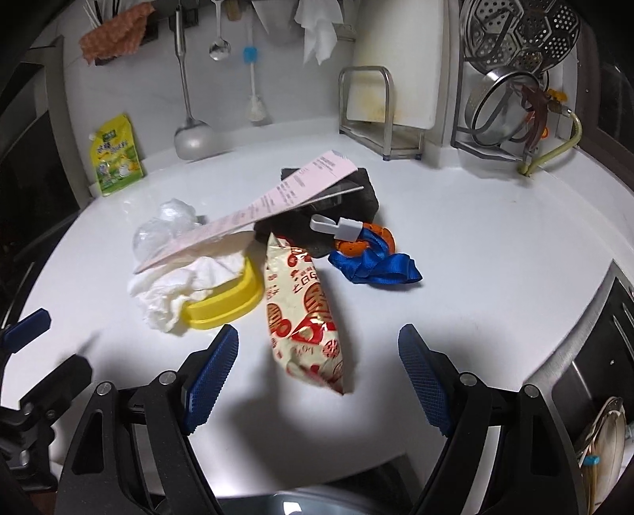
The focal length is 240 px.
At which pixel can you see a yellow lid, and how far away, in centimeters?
(226,300), 15.8 centimeters

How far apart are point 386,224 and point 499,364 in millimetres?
171

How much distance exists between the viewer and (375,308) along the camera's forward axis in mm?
168

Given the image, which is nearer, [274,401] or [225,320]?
[274,401]

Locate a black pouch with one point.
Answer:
[337,197]

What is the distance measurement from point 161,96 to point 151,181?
200mm

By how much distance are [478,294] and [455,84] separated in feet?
1.157

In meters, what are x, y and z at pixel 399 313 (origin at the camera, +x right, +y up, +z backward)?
(0.057, -0.030, -0.164)

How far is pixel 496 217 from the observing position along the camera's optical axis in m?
0.256

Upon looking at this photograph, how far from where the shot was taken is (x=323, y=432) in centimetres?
11.0

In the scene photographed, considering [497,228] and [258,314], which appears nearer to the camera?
[258,314]

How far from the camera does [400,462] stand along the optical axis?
0.094m

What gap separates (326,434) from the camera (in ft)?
0.359

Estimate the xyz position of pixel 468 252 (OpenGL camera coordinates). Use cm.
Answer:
(14.9, 1.8, -20.8)

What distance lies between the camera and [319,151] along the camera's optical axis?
0.425 m

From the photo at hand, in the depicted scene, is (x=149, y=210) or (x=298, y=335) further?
(x=149, y=210)

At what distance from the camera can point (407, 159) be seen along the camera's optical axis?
391mm

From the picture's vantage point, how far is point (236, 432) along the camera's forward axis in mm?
109

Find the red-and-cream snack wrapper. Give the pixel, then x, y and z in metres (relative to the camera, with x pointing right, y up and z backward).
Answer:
(304, 320), at (-0.007, -0.026, -0.125)

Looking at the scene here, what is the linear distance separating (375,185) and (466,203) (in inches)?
5.16
